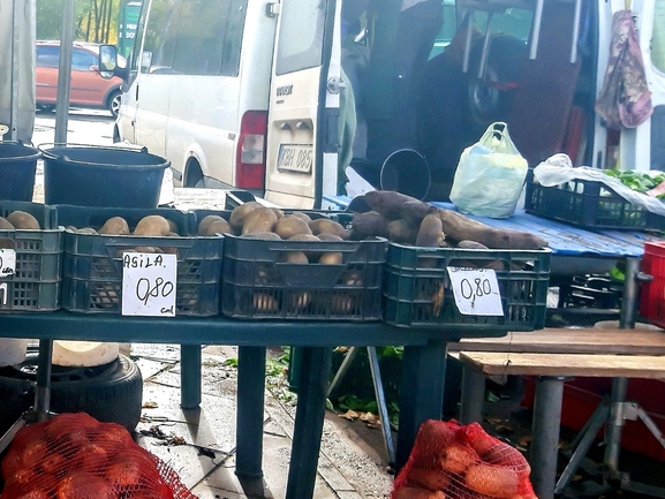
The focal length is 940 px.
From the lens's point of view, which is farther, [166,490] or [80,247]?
[166,490]

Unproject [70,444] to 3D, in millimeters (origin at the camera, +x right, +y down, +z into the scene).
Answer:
(-718, 535, 2572)

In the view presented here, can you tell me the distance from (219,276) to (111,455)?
68 centimetres

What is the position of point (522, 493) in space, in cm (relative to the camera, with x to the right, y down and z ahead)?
(52, 67, 257)

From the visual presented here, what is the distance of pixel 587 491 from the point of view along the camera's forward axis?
397cm

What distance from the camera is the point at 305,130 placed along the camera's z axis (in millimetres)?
5330

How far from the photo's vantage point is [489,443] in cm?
263

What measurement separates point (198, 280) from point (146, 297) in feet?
0.44

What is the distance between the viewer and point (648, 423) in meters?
3.97

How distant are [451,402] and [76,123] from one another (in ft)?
59.2

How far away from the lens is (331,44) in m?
4.87

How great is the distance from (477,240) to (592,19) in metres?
3.64

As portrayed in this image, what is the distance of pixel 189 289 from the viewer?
2225 millimetres

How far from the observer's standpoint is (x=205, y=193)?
13.9 ft

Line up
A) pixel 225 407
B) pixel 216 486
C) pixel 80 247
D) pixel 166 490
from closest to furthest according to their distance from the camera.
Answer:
pixel 80 247
pixel 166 490
pixel 216 486
pixel 225 407

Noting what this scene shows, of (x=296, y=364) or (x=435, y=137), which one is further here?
(x=435, y=137)

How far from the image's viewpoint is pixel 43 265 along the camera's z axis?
7.03 feet

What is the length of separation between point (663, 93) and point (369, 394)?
2364 millimetres

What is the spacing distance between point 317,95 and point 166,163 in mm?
2286

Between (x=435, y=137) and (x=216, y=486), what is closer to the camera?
(x=216, y=486)

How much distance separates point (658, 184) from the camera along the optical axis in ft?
14.5

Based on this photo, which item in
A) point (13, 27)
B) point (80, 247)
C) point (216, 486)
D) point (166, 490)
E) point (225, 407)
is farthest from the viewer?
point (13, 27)

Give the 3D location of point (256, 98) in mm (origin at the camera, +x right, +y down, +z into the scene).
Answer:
(-478, -948, 5884)
